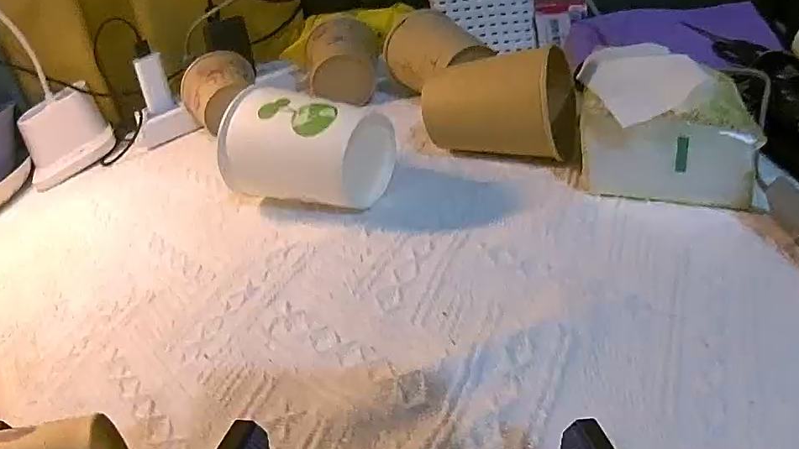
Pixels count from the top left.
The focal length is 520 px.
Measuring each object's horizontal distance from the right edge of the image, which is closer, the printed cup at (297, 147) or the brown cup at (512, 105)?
the brown cup
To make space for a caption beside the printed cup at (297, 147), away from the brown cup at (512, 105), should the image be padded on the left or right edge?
left
